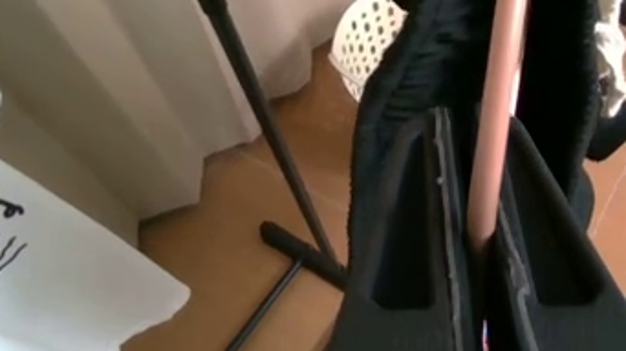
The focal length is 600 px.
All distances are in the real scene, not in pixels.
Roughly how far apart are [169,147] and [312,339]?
0.47 metres

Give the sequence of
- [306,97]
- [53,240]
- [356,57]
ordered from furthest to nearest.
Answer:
[306,97] > [356,57] > [53,240]

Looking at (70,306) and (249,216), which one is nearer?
(70,306)

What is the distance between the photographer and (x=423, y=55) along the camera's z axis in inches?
5.36

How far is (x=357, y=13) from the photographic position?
1228mm

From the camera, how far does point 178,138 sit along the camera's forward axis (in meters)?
1.31

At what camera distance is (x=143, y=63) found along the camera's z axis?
1177 mm

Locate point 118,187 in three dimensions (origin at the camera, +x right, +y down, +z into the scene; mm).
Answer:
(-373, 20, 1256)

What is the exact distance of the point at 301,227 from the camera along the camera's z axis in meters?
1.33

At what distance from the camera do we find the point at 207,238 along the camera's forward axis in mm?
1371

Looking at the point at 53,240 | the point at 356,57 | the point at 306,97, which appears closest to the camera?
the point at 53,240

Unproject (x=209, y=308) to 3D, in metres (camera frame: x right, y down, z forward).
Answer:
(-0.201, 0.265, 1.273)

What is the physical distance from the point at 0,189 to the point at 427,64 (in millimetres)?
538

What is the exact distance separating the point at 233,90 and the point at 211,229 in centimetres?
31.1

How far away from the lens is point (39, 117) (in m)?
1.05

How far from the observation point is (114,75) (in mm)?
1063

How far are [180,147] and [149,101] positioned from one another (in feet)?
0.47

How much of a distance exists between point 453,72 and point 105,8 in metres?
1.02

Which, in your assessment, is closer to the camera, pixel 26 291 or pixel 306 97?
pixel 26 291

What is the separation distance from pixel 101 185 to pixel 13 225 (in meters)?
0.62

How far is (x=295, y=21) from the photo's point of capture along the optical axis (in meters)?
1.42

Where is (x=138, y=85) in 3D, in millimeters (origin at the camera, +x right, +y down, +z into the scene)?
(-309, -167, 1148)

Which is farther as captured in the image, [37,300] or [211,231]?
[211,231]
